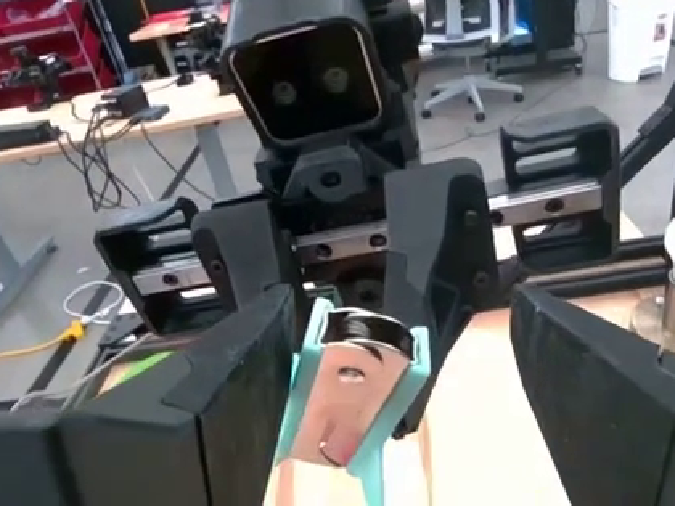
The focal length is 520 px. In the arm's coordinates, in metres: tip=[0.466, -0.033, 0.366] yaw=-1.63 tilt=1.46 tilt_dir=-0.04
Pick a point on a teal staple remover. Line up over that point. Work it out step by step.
Teal staple remover: pixel (360, 370)
Where the gripper would land: (421, 398)
Offset right in the image ≈ -0.009 m
Offset up in the image ≈ -0.019 m (as if seen from straight overhead; perspective puts the point's pixel above the landing spot)
Image right, in the arm's axes = (cos(yaw), sin(yaw)) = (cos(-1.63), sin(-1.63)) = (-0.059, -0.998)
Image up, in the arm's axes = (-sin(yaw), cos(yaw)) = (0.998, -0.059)
Move = offset right * image right + offset up * image up = -0.009 * (-0.059, -0.998) + (-0.019) * (0.998, -0.059) = (-0.018, 0.010) m
Target = tip + move = (0.466, -0.033) + (-0.018, 0.010) = (0.448, -0.023) m
Length of the move = sqrt((-0.018)^2 + 0.010^2) = 0.021 m
Lined up to begin with (within 0.02 m)? 0.021 >= 0.02, so no
